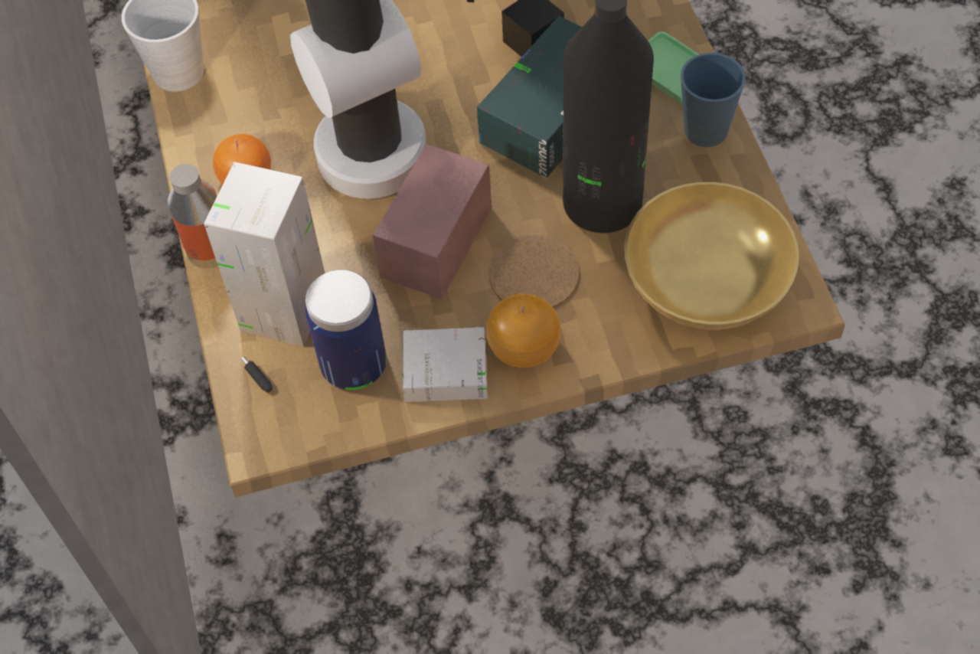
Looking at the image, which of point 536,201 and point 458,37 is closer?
point 536,201

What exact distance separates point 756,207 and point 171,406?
3.644 ft

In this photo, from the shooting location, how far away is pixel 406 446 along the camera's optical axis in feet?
5.03

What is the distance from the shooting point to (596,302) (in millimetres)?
1598

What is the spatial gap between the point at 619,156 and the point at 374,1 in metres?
0.29

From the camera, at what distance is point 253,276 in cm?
148.7

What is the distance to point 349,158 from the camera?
166.9 centimetres

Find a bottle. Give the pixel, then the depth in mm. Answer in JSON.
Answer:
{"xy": [605, 119], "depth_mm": 1484}

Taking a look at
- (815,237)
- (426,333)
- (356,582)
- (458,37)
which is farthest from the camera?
(815,237)

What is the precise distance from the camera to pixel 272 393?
5.098ft

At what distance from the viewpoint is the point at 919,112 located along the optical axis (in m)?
2.61

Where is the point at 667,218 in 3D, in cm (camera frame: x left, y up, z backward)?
(-19.0, 11.6, -162.0)

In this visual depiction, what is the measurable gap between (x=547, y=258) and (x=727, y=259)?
0.19m

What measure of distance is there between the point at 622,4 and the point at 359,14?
26.9cm

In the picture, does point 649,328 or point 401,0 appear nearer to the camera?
point 649,328

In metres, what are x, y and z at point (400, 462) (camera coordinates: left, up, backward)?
(0.135, -0.205, -2.289)

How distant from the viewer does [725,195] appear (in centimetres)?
161.5

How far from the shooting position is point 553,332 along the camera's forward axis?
4.978ft
